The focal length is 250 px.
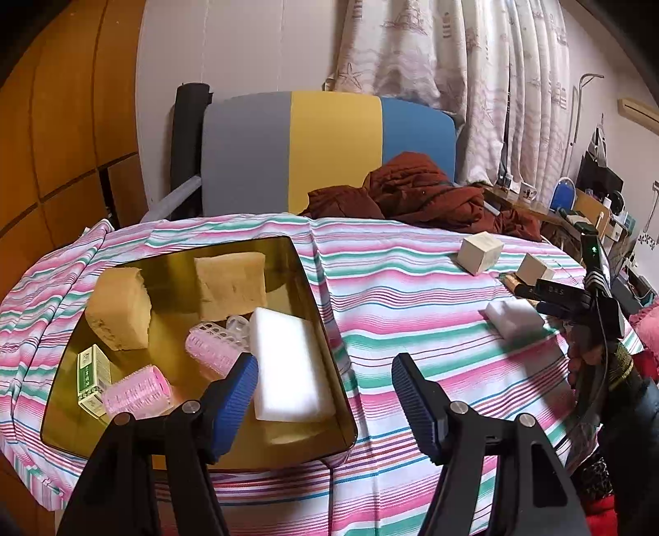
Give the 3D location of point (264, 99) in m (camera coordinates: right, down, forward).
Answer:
(-0.241, -0.765, 0.801)

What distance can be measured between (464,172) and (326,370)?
47.91 inches

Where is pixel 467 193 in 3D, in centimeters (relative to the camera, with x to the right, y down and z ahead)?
(30.8, -20.1, 45.4)

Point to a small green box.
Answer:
(93, 381)

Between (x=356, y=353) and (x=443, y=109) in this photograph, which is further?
(x=443, y=109)

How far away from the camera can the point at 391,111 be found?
2.786 feet

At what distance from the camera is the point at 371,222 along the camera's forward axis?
1.688 feet

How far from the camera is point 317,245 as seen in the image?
16.46 inches

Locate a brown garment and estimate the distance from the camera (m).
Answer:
(412, 193), 0.503 m

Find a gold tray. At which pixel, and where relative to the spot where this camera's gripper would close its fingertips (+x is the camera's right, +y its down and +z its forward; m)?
(321, 330), offset (-0.001, -0.001, 0.068)

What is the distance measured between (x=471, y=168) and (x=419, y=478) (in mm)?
1295

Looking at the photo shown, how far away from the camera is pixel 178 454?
0.049m

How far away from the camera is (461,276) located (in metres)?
0.384

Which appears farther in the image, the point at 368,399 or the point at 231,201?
the point at 231,201

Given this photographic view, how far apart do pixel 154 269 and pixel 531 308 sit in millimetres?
560

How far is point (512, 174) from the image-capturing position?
110.4 cm

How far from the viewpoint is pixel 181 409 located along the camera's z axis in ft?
0.226

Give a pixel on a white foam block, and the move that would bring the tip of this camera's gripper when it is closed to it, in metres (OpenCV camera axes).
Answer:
(288, 366), offset (-0.026, 0.023, 0.048)

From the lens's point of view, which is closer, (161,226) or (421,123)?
(161,226)

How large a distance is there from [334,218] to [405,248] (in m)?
0.174

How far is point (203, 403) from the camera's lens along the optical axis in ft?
0.242
